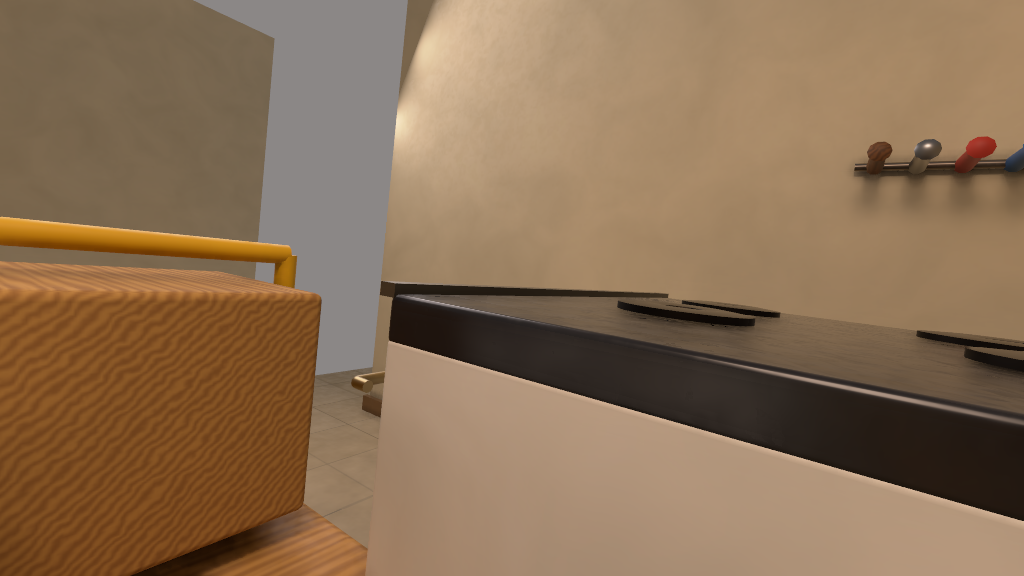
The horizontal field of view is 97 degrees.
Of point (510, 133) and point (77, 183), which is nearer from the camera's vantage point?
point (510, 133)

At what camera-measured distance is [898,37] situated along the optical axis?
1395 millimetres

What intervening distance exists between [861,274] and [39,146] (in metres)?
4.554

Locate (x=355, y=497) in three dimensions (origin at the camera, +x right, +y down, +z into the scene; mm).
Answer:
(-616, 824, 1792)

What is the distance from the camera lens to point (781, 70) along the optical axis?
157.3cm

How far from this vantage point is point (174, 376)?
0.561m

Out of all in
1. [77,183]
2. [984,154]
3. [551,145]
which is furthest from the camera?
[77,183]

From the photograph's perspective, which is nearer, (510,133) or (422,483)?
(422,483)

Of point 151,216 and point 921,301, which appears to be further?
point 151,216

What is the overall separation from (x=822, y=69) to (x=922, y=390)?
1.595 metres

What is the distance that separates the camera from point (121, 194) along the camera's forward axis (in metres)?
3.344

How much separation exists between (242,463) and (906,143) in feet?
6.128

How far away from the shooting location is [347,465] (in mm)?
2046

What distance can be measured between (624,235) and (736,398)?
1.568 metres

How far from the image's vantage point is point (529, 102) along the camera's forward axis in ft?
7.133

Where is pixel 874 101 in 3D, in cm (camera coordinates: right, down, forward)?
(113.4, -58.4, 142.5)

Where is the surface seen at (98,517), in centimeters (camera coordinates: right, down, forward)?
(-46.9, 26.0, 51.7)

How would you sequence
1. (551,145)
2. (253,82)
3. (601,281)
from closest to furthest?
(601,281), (551,145), (253,82)

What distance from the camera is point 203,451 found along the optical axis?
598mm

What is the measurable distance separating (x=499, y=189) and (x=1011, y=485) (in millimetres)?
2108

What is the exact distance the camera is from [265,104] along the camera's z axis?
4.077 metres

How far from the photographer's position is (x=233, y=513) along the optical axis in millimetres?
639

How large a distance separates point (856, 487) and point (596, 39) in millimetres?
2058
